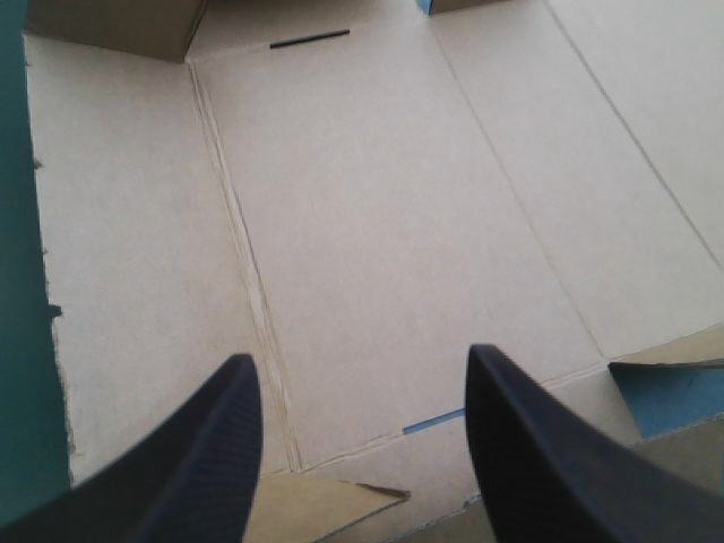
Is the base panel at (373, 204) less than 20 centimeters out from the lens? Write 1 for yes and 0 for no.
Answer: 0
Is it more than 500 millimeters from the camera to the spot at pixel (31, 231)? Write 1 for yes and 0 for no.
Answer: 0
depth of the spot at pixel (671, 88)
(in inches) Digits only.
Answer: 15.7
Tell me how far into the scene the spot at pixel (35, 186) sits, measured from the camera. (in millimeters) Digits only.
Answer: 336
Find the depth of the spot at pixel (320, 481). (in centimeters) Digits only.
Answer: 27.1
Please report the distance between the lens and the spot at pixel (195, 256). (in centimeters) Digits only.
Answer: 32.3
